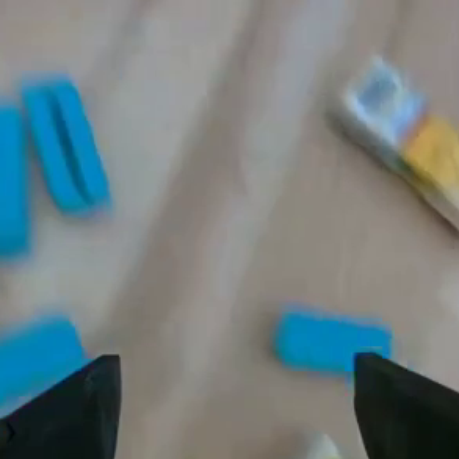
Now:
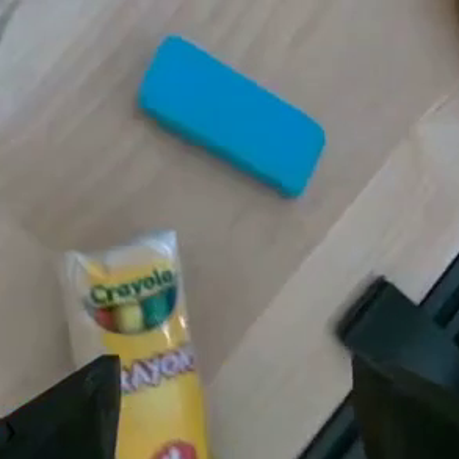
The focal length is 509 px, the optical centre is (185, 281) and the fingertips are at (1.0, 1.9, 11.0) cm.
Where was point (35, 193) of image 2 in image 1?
[229, 437]
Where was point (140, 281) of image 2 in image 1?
out of view
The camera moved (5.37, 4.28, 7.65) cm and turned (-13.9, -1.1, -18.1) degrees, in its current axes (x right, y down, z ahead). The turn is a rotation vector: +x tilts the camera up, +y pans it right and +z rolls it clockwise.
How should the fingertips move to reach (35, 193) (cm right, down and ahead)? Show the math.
Match in image 1: (229, 437)
Lens distortion: small
With the camera's turn undone = (229, 437) rotated by (13.9, 1.1, 18.1) degrees = (207, 318)
Shift in x = 207 - 35 = 172 px
Pixels from centre = 207 - 185 = 22 px
Depth = (focal length · move right - pixels from centre · move ahead) / shift = (509 · 5.37 - 22 · 7.65) / 172 = (2733.33 - 168.3) / 172 = 2565.03 / 172 = 14.9 cm
Right of the camera = (x - centre x) · depth / focal length = (35 - 185) · 14.9 / 509 = -4.4 cm
Down from the camera = (y - centre y) · depth / focal length = (193 - 281) · 14.9 / 509 = -2.6 cm
Offset = (right, down, depth) - fingertips = (-4.4, -2.6, 14.9) - (1.0, 1.9, 11.0) = (-5.4, -4.5, 3.9) cm
Between the fingers? no
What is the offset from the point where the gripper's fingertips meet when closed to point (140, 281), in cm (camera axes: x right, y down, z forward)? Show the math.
Match in image 1: out of view, so can't triangulate
Estimated depth ≈ 14.1 cm
Right of the camera = (x - centre x) · depth / focal length = (140 - 185) · 14.1 / 509 = -1.2 cm
Down from the camera = (y - centre y) · depth / focal length = (281 - 281) · 14.1 / 509 = 0.0 cm
Offset = (right, down, depth) - fingertips = (-1.2, 0.0, 14.1) - (1.0, 1.9, 11.0) = (-2.2, -1.9, 3.1) cm
Between the fingers? no
